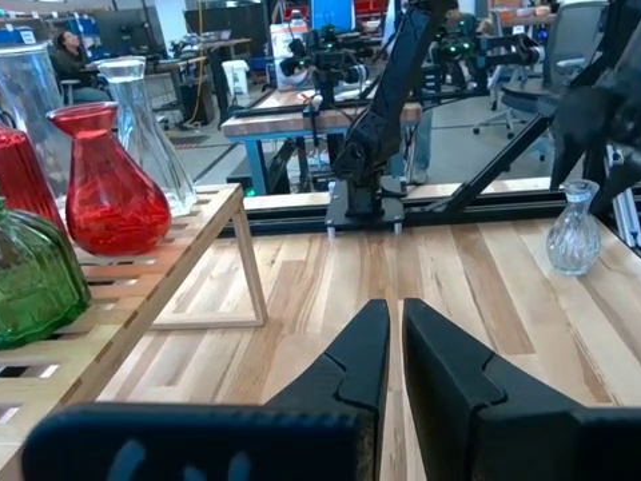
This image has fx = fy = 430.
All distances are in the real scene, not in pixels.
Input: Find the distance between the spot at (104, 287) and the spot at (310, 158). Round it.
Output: 117in
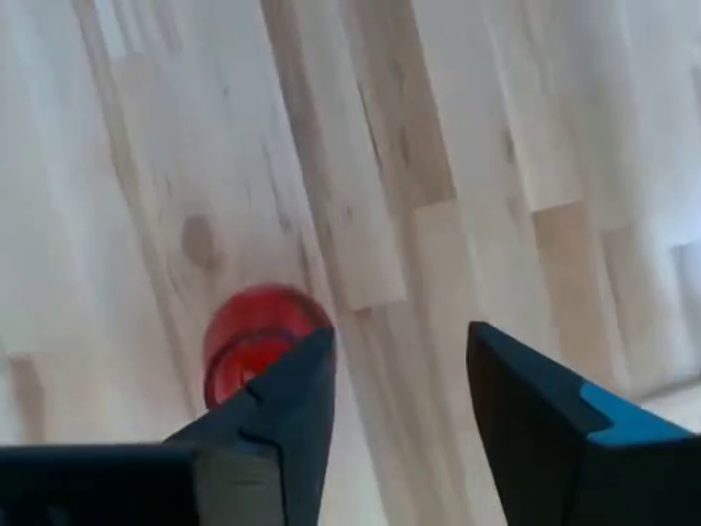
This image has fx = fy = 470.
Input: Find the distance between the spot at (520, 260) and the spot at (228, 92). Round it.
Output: 8in
